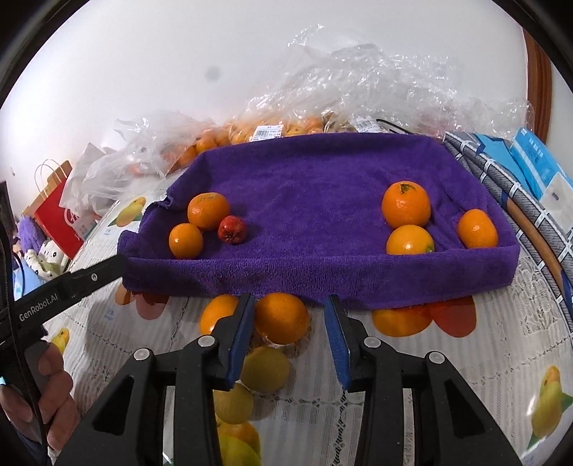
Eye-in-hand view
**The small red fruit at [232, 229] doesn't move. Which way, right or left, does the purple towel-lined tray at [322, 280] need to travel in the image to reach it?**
Left

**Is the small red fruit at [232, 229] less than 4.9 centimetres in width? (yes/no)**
Yes

